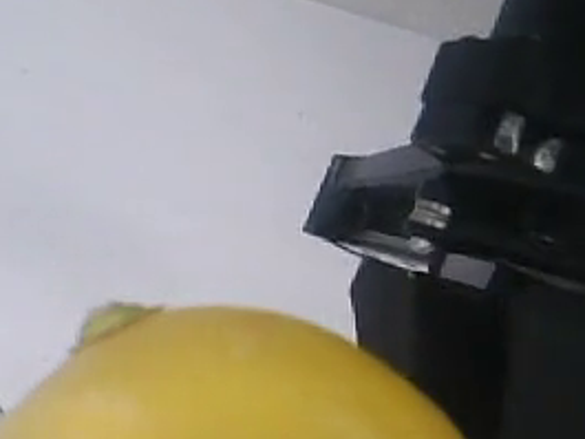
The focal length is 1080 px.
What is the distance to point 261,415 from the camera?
9.4 cm

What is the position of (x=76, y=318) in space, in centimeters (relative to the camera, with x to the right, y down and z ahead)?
(-8.4, 3.9, 41.7)

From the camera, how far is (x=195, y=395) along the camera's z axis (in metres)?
0.095

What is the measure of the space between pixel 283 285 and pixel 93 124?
0.125 m

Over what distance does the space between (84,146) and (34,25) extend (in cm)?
9.8

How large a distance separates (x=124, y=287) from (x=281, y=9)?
24.2cm

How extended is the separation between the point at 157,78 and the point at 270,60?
0.066 m

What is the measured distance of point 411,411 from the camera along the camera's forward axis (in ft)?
0.335

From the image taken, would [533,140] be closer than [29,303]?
Yes

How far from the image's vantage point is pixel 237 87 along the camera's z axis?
553 mm

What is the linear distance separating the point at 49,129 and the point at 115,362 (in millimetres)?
413

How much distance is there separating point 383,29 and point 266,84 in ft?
0.321

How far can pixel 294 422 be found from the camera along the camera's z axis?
9.4 cm

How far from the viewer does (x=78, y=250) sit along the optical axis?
0.444 m

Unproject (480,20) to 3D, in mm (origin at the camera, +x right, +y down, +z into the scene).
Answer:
(113, -119, 678)

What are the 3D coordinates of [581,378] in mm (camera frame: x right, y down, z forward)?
(42, 24, 162)

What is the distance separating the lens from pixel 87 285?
0.430m

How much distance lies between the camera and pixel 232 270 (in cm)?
45.5

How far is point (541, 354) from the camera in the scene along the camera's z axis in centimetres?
16.5
